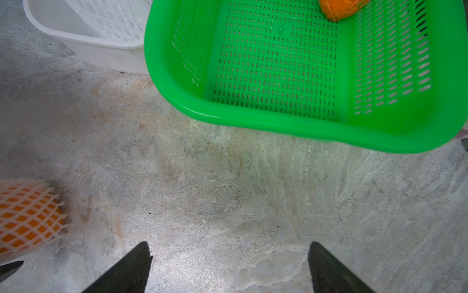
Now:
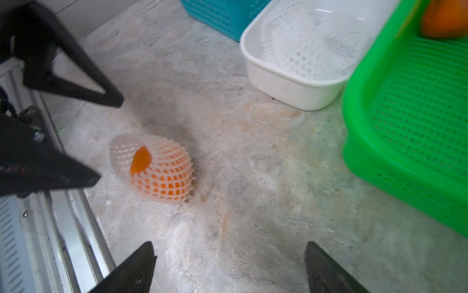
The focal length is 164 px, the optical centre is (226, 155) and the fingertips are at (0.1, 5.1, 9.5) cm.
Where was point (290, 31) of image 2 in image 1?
out of view
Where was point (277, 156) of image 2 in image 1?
[147, 135]
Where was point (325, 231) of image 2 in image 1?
[209, 184]
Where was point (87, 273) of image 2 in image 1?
out of view
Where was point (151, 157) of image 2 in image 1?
out of view
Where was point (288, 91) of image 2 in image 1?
[124, 61]
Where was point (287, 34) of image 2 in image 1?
out of view
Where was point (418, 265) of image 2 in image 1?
[275, 172]
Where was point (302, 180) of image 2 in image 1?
[178, 148]
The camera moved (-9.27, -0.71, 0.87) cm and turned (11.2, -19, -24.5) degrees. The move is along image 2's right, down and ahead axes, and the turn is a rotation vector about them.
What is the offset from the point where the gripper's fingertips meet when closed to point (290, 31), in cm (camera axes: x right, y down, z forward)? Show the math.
Match in image 1: out of view, so can't triangulate
Estimated depth ≈ 22.1 cm
Right of the camera ≈ 8.6 cm
Down from the camera ≈ -15.6 cm
Offset = (right, down, depth) - fingertips = (8.6, -15.6, 22.1) - (0.1, 5.1, 9.5) = (8.5, -20.7, 12.6) cm
Between the fingers? no
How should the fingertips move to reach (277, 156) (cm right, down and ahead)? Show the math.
Match in image 1: (147, 135)
Lens distortion: small
Without the rotation = (147, 135) rotated by (-11.2, 19, 24.5) degrees = (213, 150)
Parallax in x = 213 - 277 = -64 px
Pixels from centre = 213 - 226 = -13 px
Depth = (focal length × move right - pixels from centre × move ahead) / parallax = (164 × (-9.27) - (-13) × 0.87) / (-64) = (-1520.28 - (-11.31)) / (-64) = -1508.97 / (-64) = 23.6 cm
Right of the camera = (x - centre x) × depth / focal length = (277 - 226) × 23.6 / 164 = 7.3 cm
Down from the camera = (y - centre y) × depth / focal length = (156 - 155) × 23.6 / 164 = 0.1 cm
Offset = (right, down, depth) - fingertips = (7.3, 0.1, 23.6) - (0.1, 5.1, 9.5) = (7.2, -5.0, 14.1) cm
Between the fingers? no
